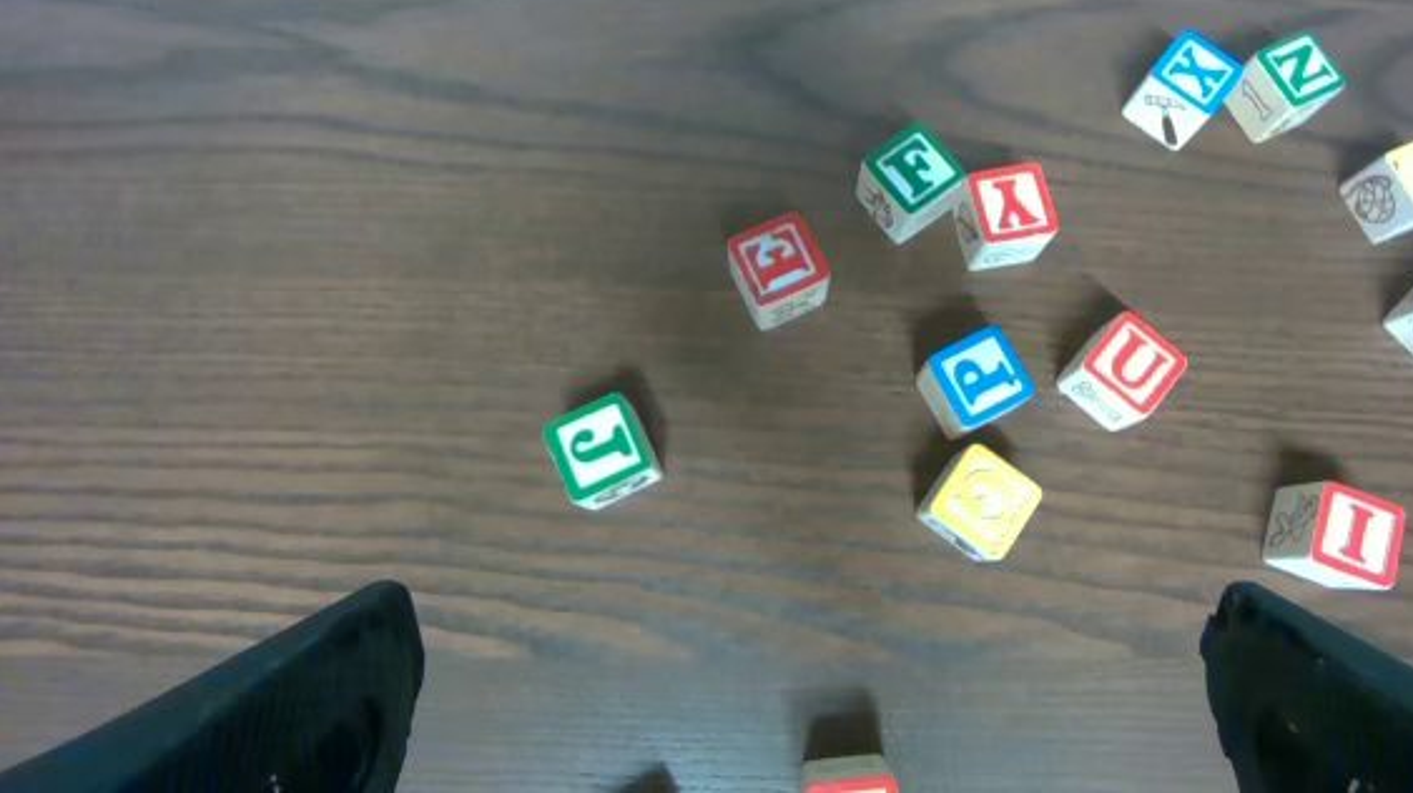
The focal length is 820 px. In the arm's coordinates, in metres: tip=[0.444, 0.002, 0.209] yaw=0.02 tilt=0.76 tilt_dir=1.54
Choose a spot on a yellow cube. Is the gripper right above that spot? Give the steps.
Yellow cube: at (977, 508)
Where the gripper would land: (769, 607)
Error right in the image ≈ 0.071 m
Error up in the image ≈ 0.035 m
Image right, in the arm's axes = (cos(yaw), sin(yaw)) = (cos(0.02), sin(0.02)) = (1.000, 0.020)
Image up, in the arm's axes = (-sin(yaw), cos(yaw)) = (-0.020, 1.000)
Move = error right · image right + error up · image up = 0.071 · (1.000, 0.020) + 0.035 · (-0.020, 1.000) = (0.070, 0.036) m
New position = tip + move = (0.444, 0.002) + (0.070, 0.036) = (0.514, 0.038) m
Length of the move = √(0.070² + 0.036²) = 0.079 m
Lined up (within 0.02 m)? 0.079 ≥ 0.02, so no
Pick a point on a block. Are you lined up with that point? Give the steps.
Block: at (1333, 538)
Where the gripper would land: (769, 607)
Error right in the image ≈ 0.198 m
Error up in the image ≈ 0.026 m
Image right, in the arm's axes = (cos(yaw), sin(yaw)) = (cos(0.02), sin(0.02)) = (1.000, 0.020)
Image up, in the arm's axes = (-sin(yaw), cos(yaw)) = (-0.020, 1.000)
Move = error right · image right + error up · image up = 0.198 · (1.000, 0.020) + 0.026 · (-0.020, 1.000) = (0.197, 0.030) m
New position = tip + move = (0.444, 0.002) + (0.197, 0.030) = (0.641, 0.032) m
Length of the move = √(0.197² + 0.030²) = 0.199 m
Lined up (within 0.02 m)? 0.199 ≥ 0.02, so no
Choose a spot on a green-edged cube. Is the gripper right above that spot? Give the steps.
Green-edged cube: at (909, 181)
Where the gripper would land: (769, 607)
Error right in the image ≈ 0.049 m
Error up in the image ≈ 0.158 m
Image right, in the arm's axes = (cos(yaw), sin(yaw)) = (cos(0.02), sin(0.02)) = (1.000, 0.020)
Image up, in the arm's axes = (-sin(yaw), cos(yaw)) = (-0.020, 1.000)
Move = error right · image right + error up · image up = 0.049 · (1.000, 0.020) + 0.158 · (-0.020, 1.000) = (0.046, 0.159) m
New position = tip + move = (0.444, 0.002) + (0.046, 0.159) = (0.490, 0.161) m
Length of the move = √(0.046² + 0.159²) = 0.166 m
Lined up (within 0.02 m)? 0.166 ≥ 0.02, so no
